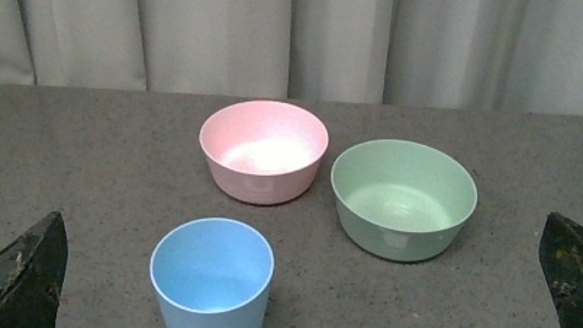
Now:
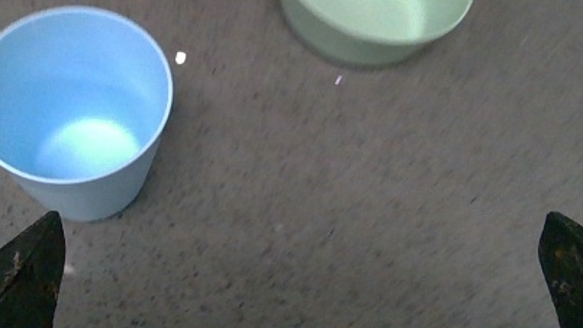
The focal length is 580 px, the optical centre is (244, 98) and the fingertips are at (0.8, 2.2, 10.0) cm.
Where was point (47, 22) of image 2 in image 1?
[190, 228]
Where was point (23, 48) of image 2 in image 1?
[177, 246]
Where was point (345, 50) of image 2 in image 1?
[394, 252]
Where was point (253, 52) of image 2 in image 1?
[325, 259]
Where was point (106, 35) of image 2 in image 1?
[227, 234]
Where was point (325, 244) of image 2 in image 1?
out of view
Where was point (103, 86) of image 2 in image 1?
[222, 277]
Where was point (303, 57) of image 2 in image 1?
[363, 259]
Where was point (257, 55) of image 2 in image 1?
[329, 261]
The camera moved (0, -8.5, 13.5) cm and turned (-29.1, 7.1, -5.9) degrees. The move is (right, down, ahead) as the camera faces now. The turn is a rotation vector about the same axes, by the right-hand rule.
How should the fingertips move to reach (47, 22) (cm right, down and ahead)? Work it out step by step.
In image 1: (190, 228)
Lens distortion: small
With the camera's turn undone = (190, 228) rotated by (29.1, -7.1, 5.9) degrees = (115, -84)
Shift in y = -84 − 22 = -106 px
Pixels from centre = -84 − 98 = -182 px
Depth = (focal length × move down − pixels from centre × move ahead) ÷ shift = (580 × (-8.5) − (-182) × 13.5) ÷ (-106) = (-4930 − (-2457)) ÷ (-106) = -2473 ÷ (-106) = 23.3 cm
Right of the camera = (x − centre x) × depth ÷ focal length = (47 − 244) × 23.3 ÷ 580 = -7.9 cm
Down from the camera = (y − centre y) × depth ÷ focal length = (22 − 98) × 23.3 ÷ 580 = -3.1 cm
Offset = (right, down, depth) − fingertips = (-7.9, -3.1, 23.3) − (0.8, 2.2, 10.0) = (-8.7, -5.3, 13.3) cm
Between the fingers? no
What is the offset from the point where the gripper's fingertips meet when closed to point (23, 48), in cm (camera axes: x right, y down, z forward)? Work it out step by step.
In image 1: (177, 246)
Lens distortion: small
With the camera's turn undone = (177, 246) rotated by (29.1, -7.1, 5.9) degrees = (101, -67)
Shift in y = -67 − 48 = -115 px
Pixels from centre = -67 − 98 = -165 px
Depth = (focal length × move down − pixels from centre × move ahead) ÷ shift = (580 × (-8.5) − (-165) × 13.5) ÷ (-115) = (-4930 − (-2227.5)) ÷ (-115) = -2702.5 ÷ (-115) = 23.5 cm
Right of the camera = (x − centre x) × depth ÷ focal length = (23 − 244) × 23.5 ÷ 580 = -9.0 cm
Down from the camera = (y − centre y) × depth ÷ focal length = (48 − 98) × 23.5 ÷ 580 = -2.0 cm
Offset = (right, down, depth) − fingertips = (-9.0, -2.0, 23.5) − (0.8, 2.2, 10.0) = (-9.8, -4.2, 13.5) cm
Between the fingers? no
